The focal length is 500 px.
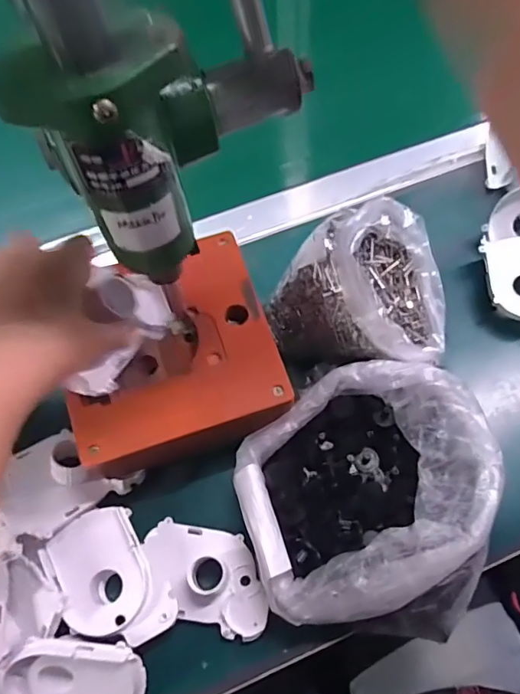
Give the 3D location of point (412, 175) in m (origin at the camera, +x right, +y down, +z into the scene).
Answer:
(0.148, -0.161, 0.505)

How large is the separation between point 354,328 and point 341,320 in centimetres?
1.1

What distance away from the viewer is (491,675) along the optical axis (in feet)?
1.419

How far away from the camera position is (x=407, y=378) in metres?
0.360

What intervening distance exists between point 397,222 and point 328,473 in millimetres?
196

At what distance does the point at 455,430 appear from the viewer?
0.355 m

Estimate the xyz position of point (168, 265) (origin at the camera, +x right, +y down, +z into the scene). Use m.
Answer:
(-0.049, -0.043, 0.292)

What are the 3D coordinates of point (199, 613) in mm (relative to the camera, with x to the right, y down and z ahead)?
(-44, 192, 336)

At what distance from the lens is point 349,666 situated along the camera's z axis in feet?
1.658

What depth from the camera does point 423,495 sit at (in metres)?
0.342

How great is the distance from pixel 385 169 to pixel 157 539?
400 millimetres

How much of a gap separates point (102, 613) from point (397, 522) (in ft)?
0.727

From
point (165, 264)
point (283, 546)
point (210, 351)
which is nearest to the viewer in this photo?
point (165, 264)

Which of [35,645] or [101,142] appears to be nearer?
[101,142]

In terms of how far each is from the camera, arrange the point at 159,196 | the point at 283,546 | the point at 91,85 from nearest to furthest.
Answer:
the point at 91,85 < the point at 159,196 < the point at 283,546

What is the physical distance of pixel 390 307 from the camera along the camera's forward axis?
1.275 feet

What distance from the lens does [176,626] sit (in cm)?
33.1

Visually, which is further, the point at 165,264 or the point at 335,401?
the point at 335,401

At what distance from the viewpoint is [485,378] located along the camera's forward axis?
420 mm

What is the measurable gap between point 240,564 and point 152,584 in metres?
0.064

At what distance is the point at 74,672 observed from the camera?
0.307 m

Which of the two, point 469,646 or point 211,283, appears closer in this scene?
point 211,283

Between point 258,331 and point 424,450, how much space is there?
0.155m
